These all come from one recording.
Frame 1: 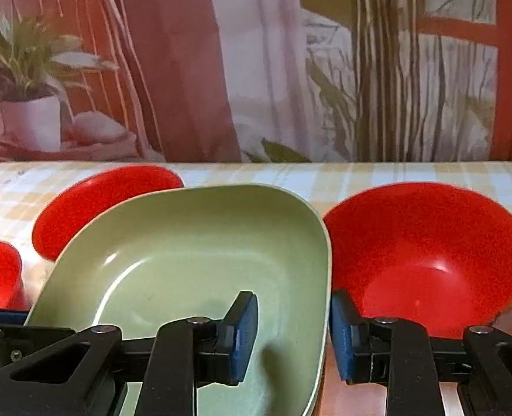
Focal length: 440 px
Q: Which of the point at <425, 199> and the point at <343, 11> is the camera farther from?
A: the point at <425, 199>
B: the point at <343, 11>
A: B: the point at <343, 11>
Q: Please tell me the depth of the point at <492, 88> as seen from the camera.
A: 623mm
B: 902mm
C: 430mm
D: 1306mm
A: C: 430mm
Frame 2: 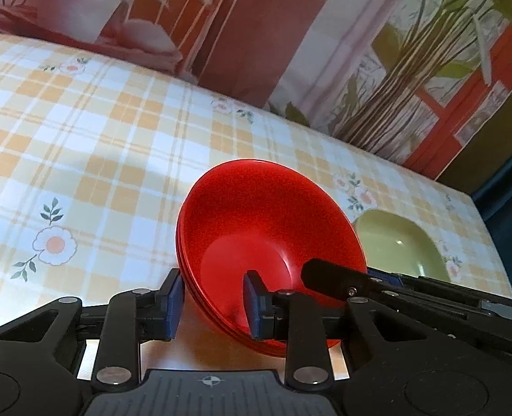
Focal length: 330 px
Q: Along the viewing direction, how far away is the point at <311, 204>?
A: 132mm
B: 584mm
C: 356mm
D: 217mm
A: D: 217mm
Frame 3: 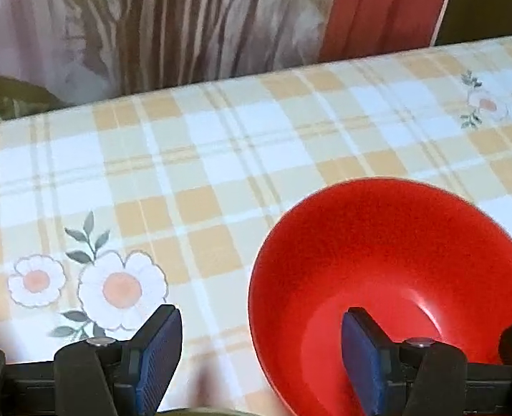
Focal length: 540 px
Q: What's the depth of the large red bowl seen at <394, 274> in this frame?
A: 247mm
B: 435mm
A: A: 247mm
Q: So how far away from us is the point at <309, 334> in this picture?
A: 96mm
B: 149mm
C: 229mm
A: C: 229mm
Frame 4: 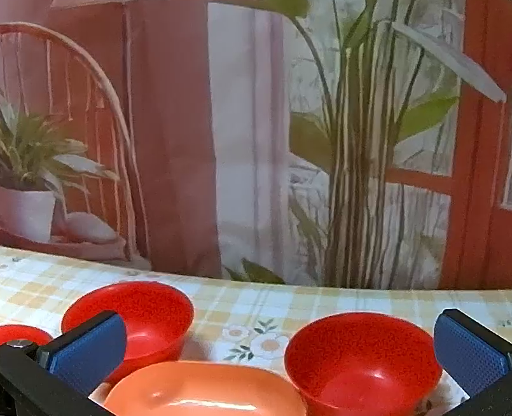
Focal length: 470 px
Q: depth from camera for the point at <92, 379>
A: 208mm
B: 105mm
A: B: 105mm
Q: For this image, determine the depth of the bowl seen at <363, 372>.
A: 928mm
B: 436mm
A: B: 436mm
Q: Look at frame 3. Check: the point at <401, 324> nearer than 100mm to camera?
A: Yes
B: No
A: B: No
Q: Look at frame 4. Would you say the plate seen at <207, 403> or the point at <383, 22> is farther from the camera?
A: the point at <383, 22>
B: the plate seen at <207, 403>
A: A: the point at <383, 22>
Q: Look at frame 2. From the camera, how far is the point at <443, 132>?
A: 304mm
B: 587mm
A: B: 587mm
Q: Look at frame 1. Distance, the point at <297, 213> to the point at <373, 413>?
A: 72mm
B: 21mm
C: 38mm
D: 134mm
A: D: 134mm
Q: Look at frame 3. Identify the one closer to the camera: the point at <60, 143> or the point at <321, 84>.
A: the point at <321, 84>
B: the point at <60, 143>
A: B: the point at <60, 143>
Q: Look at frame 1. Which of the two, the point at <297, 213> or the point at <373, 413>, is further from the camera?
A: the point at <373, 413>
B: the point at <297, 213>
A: A: the point at <373, 413>
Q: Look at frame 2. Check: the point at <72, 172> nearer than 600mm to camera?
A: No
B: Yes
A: B: Yes
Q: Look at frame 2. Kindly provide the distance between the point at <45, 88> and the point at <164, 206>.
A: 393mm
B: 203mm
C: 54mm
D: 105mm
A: B: 203mm
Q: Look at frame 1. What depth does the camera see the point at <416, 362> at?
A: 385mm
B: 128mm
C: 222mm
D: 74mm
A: D: 74mm
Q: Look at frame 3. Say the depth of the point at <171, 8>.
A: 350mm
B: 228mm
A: A: 350mm
